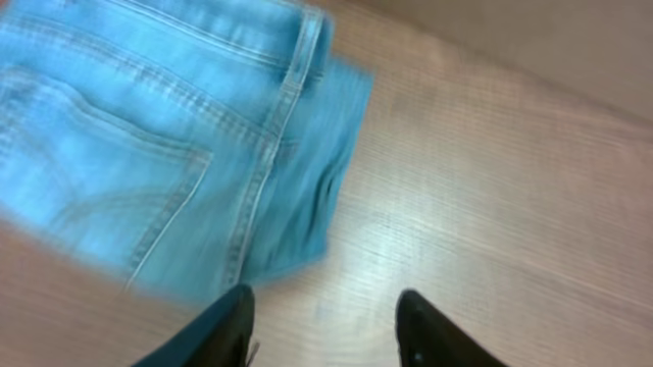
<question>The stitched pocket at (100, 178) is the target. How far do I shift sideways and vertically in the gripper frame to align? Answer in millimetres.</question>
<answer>left: 183 millimetres / down: 41 millimetres</answer>
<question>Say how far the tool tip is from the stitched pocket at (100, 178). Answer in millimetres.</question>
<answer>about 252 millimetres</answer>
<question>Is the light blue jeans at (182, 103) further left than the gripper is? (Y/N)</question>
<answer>Y</answer>
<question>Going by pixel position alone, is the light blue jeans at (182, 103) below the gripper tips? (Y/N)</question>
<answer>N</answer>
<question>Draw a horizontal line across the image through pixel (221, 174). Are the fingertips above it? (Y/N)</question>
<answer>N</answer>
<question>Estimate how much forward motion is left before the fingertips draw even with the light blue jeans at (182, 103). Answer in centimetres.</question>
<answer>about 20.6 centimetres</answer>
